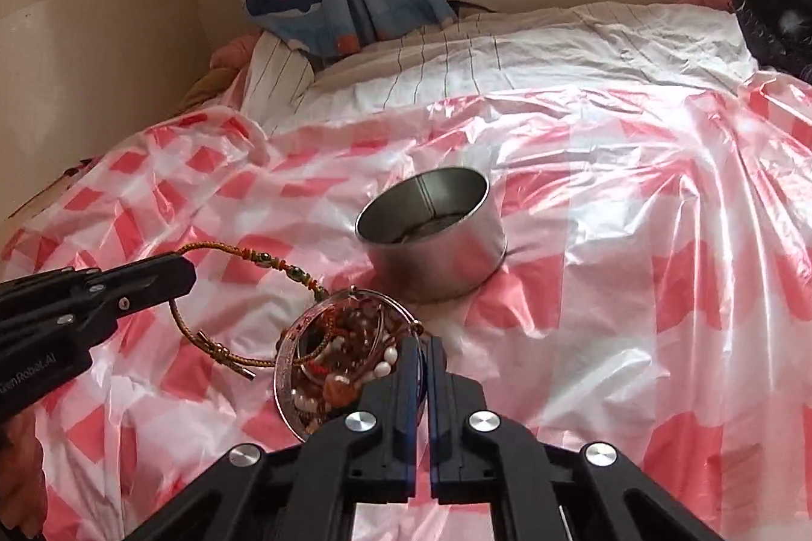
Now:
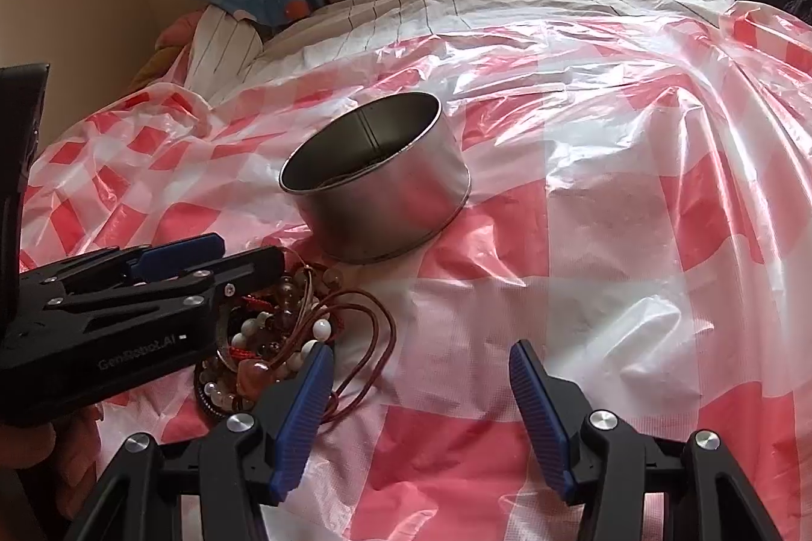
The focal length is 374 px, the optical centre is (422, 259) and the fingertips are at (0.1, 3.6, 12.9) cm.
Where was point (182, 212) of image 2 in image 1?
[256, 243]
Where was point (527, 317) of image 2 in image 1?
[541, 358]
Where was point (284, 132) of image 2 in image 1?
[347, 179]
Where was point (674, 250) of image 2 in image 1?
[653, 316]
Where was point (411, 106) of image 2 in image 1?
[463, 179]
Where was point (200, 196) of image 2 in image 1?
[272, 231]
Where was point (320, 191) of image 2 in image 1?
[391, 247]
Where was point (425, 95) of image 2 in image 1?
[476, 173]
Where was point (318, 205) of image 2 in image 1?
[386, 256]
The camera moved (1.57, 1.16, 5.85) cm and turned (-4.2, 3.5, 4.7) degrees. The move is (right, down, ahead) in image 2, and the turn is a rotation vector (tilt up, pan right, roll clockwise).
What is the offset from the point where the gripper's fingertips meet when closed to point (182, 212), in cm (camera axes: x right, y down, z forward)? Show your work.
In image 1: (256, 243)
Lens distortion: too large to triangulate
Estimated depth ≈ 24.7 cm
Right of the camera ≈ -18.7 cm
Down from the camera ≈ -3.7 cm
Offset = (right, down, depth) - fingertips = (-18.7, -3.7, 24.7) - (0.1, 3.6, 12.9) = (-18.8, -7.3, 11.8) cm
Is that point where the fingertips would close? no
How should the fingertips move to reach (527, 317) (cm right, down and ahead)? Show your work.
In image 1: (541, 358)
Lens distortion: small
With the camera's turn undone = (541, 358) rotated by (4.2, -3.5, -4.7) degrees = (521, 319)
Parallax in x = 521 - 527 = -6 px, too small to triangulate
Estimated depth ≈ 13.8 cm
Right of the camera = (x - centre x) × depth / focal length = (527 - 422) × 13.8 / 374 = 3.9 cm
Down from the camera = (y - centre y) × depth / focal length = (317 - 259) × 13.8 / 374 = 2.1 cm
Offset = (right, down, depth) - fingertips = (3.9, 2.1, 13.8) - (0.1, 3.6, 12.9) = (3.8, -1.5, 0.9) cm
Is that point where the fingertips would close? maybe
